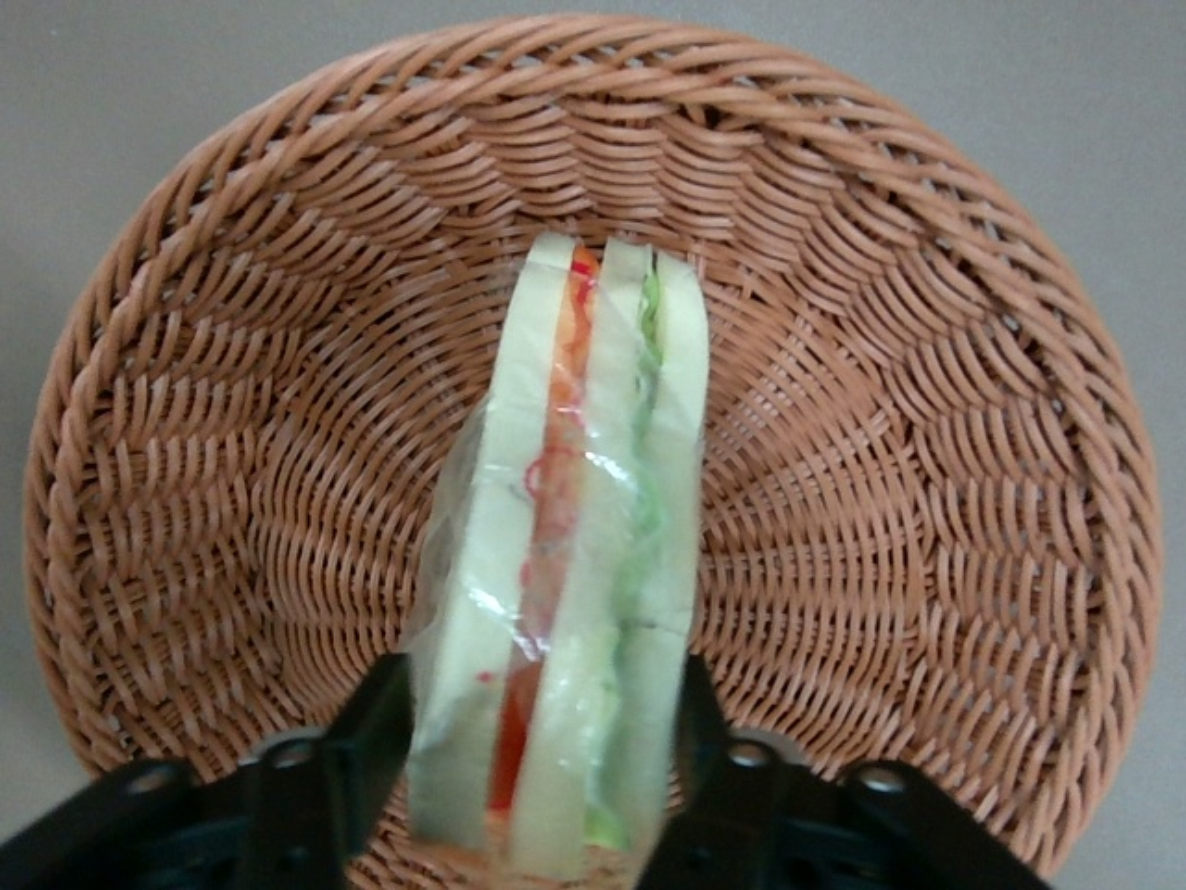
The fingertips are 0.08 meters off the table.
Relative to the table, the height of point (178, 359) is 0.04 meters.
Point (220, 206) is 0.06 meters above the table.
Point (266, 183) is 0.05 meters above the table.
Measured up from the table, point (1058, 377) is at 0.05 meters.
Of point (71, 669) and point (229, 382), point (71, 669) is higher.
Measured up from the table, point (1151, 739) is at 0.00 meters.
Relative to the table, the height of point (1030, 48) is 0.00 meters.
